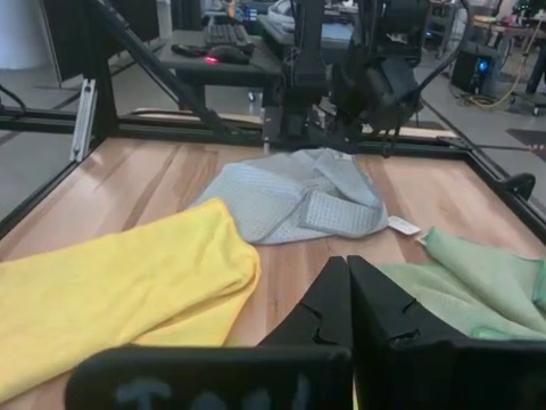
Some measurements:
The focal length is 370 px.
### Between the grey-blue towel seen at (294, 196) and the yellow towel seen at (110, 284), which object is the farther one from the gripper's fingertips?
The grey-blue towel

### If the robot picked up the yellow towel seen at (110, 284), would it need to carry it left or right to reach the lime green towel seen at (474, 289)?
Right

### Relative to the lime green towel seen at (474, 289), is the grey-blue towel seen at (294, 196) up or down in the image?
Up

